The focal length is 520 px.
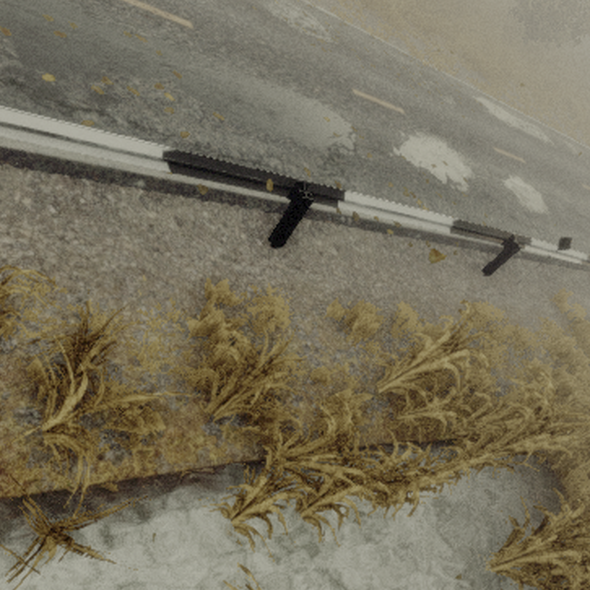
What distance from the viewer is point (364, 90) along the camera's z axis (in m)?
12.1

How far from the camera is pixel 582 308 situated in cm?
1098

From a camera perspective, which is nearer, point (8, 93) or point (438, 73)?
point (8, 93)

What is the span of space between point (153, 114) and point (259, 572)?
19.7 ft

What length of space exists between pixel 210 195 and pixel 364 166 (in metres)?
3.69

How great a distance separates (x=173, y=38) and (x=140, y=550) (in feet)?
25.4

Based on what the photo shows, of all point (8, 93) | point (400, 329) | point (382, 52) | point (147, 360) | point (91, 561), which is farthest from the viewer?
point (382, 52)

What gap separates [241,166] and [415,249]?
4056 millimetres

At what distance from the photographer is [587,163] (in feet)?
65.0

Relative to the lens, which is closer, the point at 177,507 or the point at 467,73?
the point at 177,507

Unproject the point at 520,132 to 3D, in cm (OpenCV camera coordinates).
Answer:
(731, -509, 1719)

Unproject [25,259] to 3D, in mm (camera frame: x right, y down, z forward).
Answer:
(-2611, -294, 5466)

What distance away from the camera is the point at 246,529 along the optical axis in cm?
459

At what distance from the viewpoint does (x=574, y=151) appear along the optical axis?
19.8m

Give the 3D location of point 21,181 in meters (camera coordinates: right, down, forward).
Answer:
(-2.84, -1.13, 6.04)

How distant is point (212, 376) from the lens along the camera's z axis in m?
5.10

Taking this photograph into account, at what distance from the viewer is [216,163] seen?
6473mm

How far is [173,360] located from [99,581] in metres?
2.18

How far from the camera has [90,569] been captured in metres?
4.24

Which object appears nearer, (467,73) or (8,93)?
(8,93)

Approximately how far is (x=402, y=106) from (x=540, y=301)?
5502 mm

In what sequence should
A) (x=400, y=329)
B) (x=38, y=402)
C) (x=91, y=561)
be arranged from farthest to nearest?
(x=400, y=329) > (x=38, y=402) > (x=91, y=561)

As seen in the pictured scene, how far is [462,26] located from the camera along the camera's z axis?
21601 millimetres
